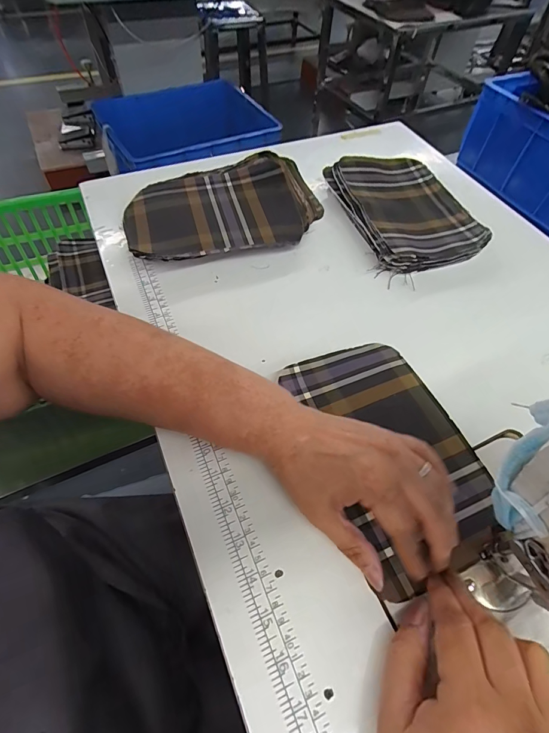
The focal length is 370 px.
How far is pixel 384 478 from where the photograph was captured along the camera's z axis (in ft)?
0.764

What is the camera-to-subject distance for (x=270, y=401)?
0.272 meters

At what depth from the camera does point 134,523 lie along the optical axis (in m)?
0.409

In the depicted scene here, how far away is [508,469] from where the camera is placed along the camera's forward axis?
0.616ft

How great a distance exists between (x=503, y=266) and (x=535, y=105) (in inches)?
29.23

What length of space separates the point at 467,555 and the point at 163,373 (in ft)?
0.837

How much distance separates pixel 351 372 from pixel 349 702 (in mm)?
236

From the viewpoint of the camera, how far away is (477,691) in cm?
17.8

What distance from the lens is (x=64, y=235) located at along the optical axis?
69.0cm

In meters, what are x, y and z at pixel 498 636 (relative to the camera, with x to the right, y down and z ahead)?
(0.124, 0.150, 0.205)

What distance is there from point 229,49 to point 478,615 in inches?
111.98

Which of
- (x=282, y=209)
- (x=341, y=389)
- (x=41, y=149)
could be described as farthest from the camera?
(x=41, y=149)

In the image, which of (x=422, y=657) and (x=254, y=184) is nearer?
(x=422, y=657)

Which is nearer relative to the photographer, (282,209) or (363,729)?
(363,729)

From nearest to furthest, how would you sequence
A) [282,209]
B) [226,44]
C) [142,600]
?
1. [142,600]
2. [282,209]
3. [226,44]

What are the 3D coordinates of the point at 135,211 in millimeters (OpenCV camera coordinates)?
(-164, -183, 435)

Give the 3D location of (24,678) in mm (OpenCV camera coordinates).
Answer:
(-120, 149, 176)

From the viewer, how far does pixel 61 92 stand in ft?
6.279

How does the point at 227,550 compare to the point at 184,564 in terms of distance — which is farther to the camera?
the point at 184,564

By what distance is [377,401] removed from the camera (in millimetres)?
333

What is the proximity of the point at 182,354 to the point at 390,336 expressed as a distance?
8.56 inches

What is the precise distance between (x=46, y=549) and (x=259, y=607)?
14.0 cm

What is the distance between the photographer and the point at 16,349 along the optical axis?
0.814ft
